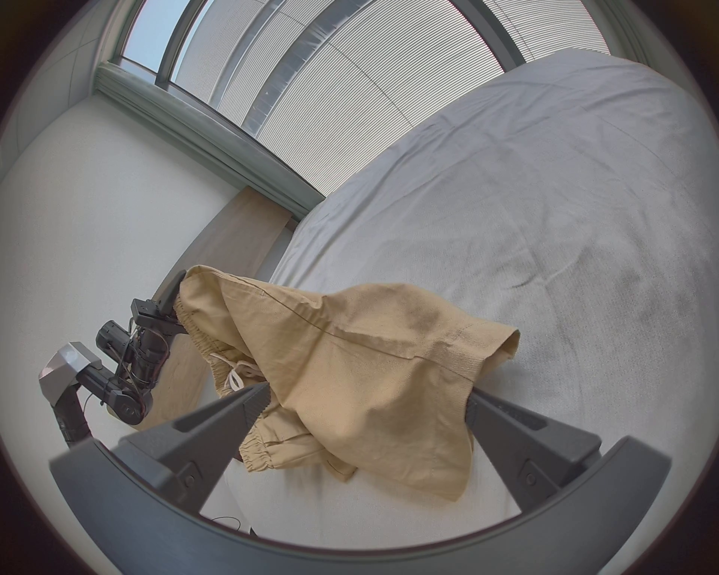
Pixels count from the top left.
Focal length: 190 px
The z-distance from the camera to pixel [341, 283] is 0.418 m.
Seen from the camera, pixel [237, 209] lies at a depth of 1.052 m.
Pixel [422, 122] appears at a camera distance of 0.695 m.
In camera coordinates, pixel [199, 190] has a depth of 0.954 m.
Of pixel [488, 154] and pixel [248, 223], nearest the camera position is pixel [488, 154].
